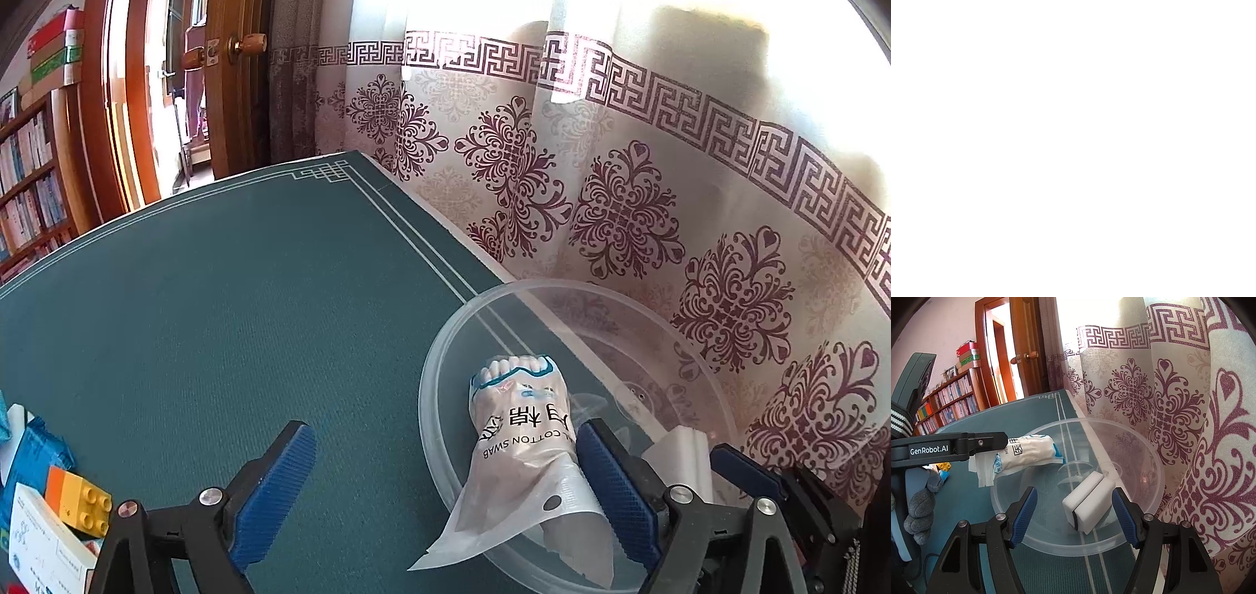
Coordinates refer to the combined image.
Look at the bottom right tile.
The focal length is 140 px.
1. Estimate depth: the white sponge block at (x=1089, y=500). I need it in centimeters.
11.7 cm from the camera.
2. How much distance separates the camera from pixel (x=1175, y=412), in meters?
I'd estimate 0.126 m.
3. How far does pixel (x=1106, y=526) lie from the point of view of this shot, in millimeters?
The camera is 136 mm from pixel (x=1106, y=526).
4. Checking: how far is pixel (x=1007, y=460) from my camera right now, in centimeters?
Roughly 14.6 cm.
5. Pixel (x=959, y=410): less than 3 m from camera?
yes
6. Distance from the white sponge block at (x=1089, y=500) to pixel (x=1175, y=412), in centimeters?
Roughly 13.5 cm.
